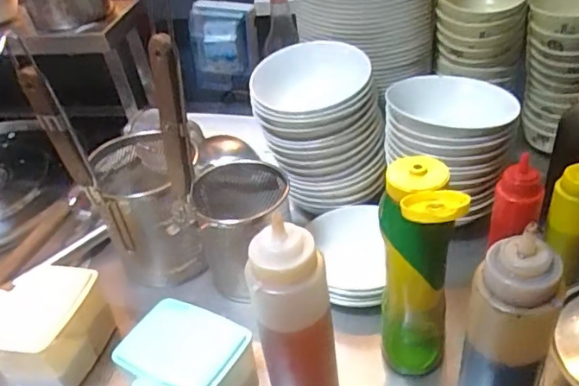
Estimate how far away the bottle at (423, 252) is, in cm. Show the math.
Edge pixels: (433, 157), (395, 372)
Actual size ≈ 20.5 cm
Apparent size = sqrt((433 - 395)^2 + (372 - 157)^2) = 218 px
Focal length ≈ 570 px
Depth = focal length * actual size / apparent size = 570 * 20.5 / 218 = 53.6 cm
